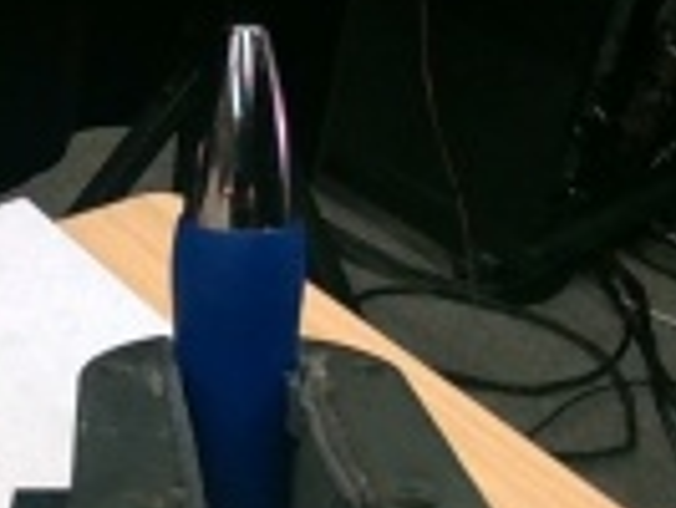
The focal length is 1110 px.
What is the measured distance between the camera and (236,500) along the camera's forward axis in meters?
0.097

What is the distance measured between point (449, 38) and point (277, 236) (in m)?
1.500

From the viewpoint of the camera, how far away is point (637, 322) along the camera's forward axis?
5.764 ft

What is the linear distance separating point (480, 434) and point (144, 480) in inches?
16.04

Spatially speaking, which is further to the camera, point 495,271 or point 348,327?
point 495,271

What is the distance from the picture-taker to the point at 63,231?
55.6 centimetres

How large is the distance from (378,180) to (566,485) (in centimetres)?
128.2

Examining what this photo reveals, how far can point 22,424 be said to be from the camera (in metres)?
0.411

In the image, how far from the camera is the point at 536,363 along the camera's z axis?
164.0 cm

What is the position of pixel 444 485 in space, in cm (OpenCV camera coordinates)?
(0.7, 1.6, 7.9)

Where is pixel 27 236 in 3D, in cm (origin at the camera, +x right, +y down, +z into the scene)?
(-15.0, -0.9, 52.4)

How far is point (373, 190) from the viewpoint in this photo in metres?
1.739

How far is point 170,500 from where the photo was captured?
0.074 metres

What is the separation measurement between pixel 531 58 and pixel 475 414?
3.603 feet

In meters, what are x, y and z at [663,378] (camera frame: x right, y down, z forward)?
(0.447, 0.180, 1.650)

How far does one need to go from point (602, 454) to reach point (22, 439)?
3.928 ft

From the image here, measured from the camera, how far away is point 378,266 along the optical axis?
1785 mm

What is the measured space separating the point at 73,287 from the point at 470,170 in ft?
3.903

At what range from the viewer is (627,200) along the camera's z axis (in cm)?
180.6
